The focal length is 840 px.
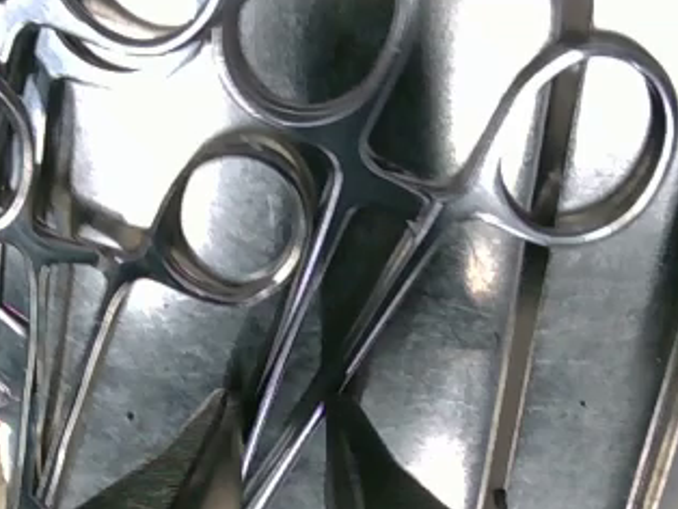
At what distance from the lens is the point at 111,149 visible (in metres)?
0.131

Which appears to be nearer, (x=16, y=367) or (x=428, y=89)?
(x=428, y=89)

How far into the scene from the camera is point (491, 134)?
12.5 cm

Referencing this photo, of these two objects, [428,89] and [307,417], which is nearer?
[428,89]

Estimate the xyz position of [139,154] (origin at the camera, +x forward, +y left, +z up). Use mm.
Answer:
(131, 31, 15)

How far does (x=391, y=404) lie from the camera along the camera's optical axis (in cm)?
14.9

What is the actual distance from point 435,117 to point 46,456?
0.097 m

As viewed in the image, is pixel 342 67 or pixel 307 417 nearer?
pixel 342 67

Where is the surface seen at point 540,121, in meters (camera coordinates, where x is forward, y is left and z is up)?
(0.126, -0.030, 0.019)

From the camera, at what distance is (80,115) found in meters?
0.128

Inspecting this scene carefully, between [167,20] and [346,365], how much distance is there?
6.3cm

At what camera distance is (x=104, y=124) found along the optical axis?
0.423 feet

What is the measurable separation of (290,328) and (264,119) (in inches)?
1.42

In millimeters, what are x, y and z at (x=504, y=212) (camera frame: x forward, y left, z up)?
(130, -25, 6)

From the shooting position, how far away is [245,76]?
0.406 ft

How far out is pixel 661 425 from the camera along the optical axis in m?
0.147

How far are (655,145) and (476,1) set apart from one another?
3.4 cm

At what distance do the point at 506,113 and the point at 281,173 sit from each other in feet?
0.113

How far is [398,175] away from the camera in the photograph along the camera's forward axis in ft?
0.423

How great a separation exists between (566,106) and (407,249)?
32 millimetres

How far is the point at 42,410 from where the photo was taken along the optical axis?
152mm
